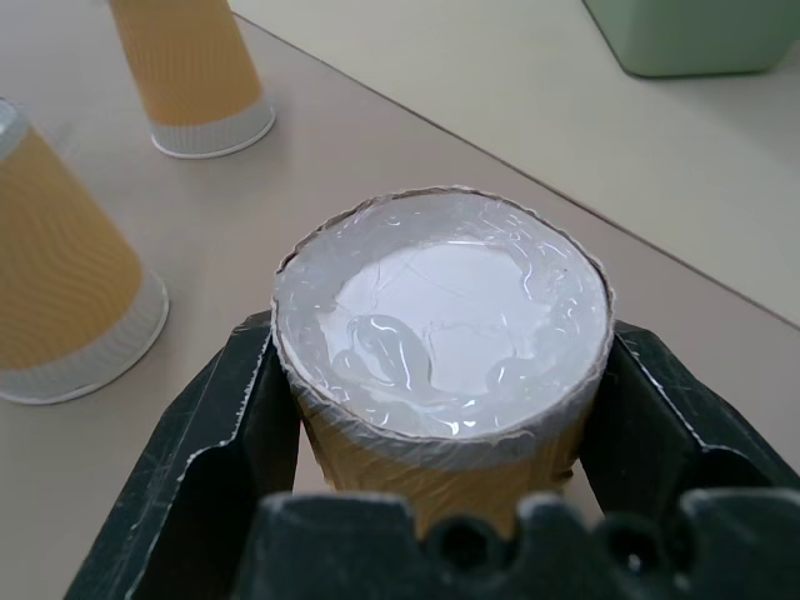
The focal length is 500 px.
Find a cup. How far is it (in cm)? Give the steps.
Pixel: (443, 321)
Opposite edges: (281, 360), (605, 360)
Apparent span = 605 − 281 = 324 px
Physical span ≈ 4.7 cm
Distance from the camera = focal length × physical span ÷ apparent span = 500 × 4.7 ÷ 324 = 7.3 cm
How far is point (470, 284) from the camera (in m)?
0.084
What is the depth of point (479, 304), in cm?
8.1
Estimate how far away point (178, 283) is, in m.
0.221
